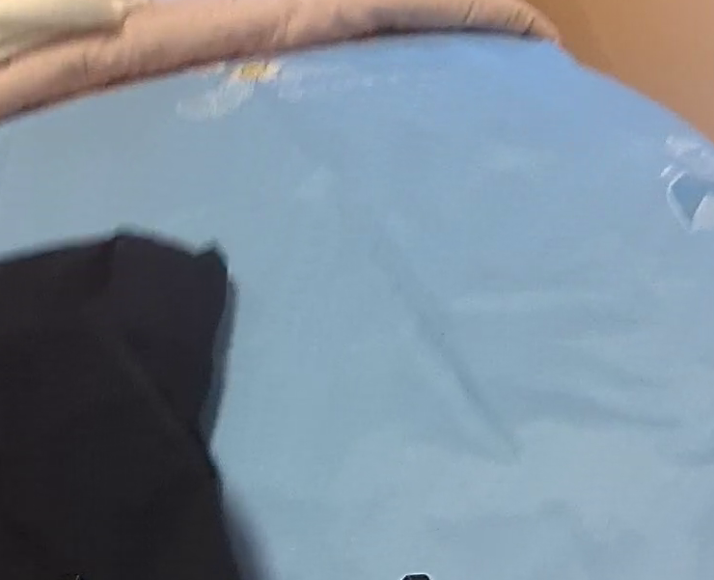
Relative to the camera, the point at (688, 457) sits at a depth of 8.5 in.
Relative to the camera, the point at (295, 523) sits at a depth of 7.6 in.
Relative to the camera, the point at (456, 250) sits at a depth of 12.7 in.
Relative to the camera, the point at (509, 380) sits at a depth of 9.7 in.
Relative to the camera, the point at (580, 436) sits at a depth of 8.8 in.
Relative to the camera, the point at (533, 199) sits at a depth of 14.5 in.
